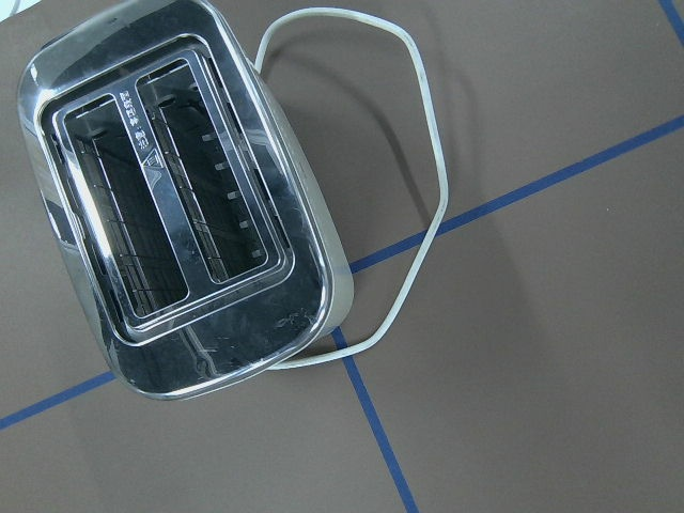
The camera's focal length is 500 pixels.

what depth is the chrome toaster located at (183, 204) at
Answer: Approx. 30.8 cm
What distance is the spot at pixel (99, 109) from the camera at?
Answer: Approx. 32.3 cm
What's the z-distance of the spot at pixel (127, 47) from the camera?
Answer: Approx. 31.4 cm
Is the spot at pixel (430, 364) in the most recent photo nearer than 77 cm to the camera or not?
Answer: Yep
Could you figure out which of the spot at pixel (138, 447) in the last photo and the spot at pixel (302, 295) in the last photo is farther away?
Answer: The spot at pixel (138, 447) in the last photo
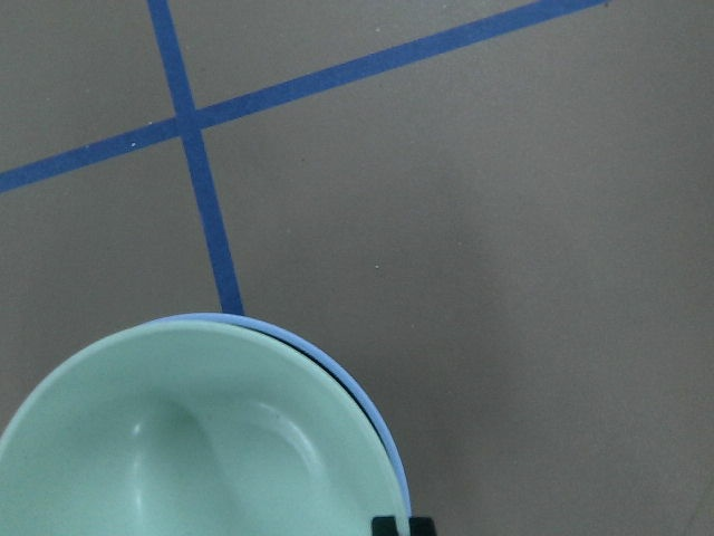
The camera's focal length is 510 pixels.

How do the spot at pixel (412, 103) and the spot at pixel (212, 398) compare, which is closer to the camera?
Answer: The spot at pixel (212, 398)
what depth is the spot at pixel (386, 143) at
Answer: Approx. 23.5 cm
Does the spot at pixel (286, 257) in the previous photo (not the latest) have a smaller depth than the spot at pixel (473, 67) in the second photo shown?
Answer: Nope
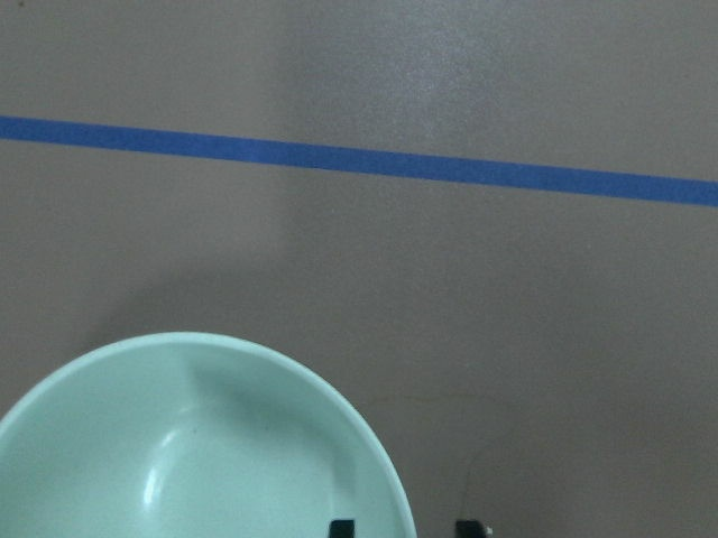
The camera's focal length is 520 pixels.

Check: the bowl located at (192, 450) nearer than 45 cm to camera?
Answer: Yep
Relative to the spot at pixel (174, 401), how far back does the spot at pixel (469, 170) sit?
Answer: Approx. 2.8 cm
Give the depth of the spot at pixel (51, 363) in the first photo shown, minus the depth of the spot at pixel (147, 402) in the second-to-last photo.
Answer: 31.9 cm
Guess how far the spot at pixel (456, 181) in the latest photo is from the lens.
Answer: Approx. 20.9 cm
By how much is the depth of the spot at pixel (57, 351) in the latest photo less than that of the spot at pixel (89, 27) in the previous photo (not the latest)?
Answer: 4.8 cm
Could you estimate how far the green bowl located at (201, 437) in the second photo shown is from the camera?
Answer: Approx. 19.8 cm
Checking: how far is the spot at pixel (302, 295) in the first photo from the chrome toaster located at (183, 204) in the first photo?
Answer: Approx. 9.5 cm
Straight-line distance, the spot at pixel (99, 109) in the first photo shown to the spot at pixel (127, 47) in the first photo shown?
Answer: Approx. 4.4 cm
